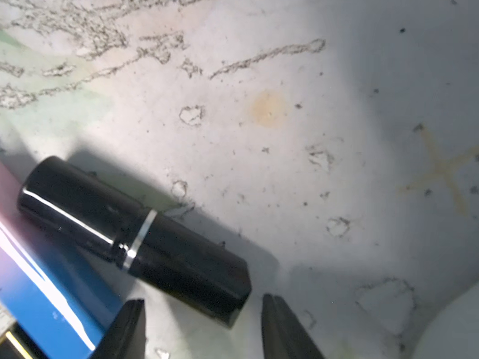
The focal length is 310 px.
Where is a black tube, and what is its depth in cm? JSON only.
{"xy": [69, 202], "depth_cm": 9.6}
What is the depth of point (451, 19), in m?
0.104
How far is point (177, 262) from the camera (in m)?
0.095
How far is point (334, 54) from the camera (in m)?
0.106
